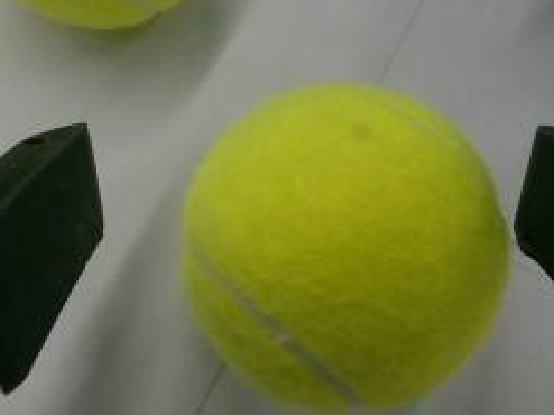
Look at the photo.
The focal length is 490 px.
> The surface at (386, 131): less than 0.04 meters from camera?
no
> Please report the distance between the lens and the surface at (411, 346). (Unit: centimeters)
around 8.0 centimeters
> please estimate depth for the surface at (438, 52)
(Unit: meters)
around 0.164 meters
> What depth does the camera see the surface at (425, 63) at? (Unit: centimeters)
around 16.2 centimeters
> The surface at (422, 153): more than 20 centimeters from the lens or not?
no
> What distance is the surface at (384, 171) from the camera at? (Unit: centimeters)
around 7.8 centimeters
